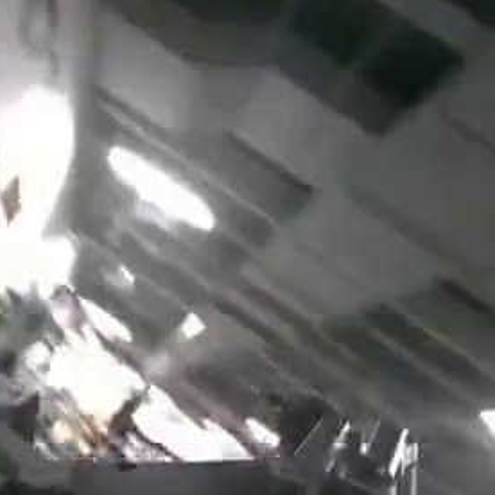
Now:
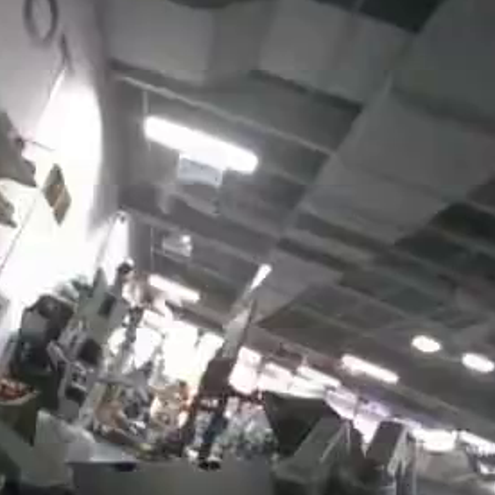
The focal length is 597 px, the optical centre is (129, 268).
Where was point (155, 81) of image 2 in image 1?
[134, 118]
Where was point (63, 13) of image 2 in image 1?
[61, 31]
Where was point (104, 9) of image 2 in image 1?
[101, 39]
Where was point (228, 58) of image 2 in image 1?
[206, 115]
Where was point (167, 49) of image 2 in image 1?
[152, 91]
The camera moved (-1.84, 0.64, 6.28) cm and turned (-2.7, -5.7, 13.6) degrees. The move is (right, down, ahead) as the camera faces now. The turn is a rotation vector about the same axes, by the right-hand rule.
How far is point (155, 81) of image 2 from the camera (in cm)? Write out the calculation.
Match in image 1: (134, 118)
Lens distortion: small
With the camera's turn undone = (134, 118) rotated by (2.7, 5.7, -13.6) degrees = (154, 83)
Shift in y = 83 - 81 = 2 px, too small to triangulate
Depth by eye ≈ 595.0 cm
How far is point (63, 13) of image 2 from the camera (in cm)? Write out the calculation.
Match in image 1: (61, 31)
Lens distortion: small
With the camera's turn undone = (61, 31) rotated by (2.7, 5.7, -13.6) degrees = (62, 17)
Shift in y = 17 - 13 = 4 px, too small to triangulate
Depth by eye ≈ 445.9 cm
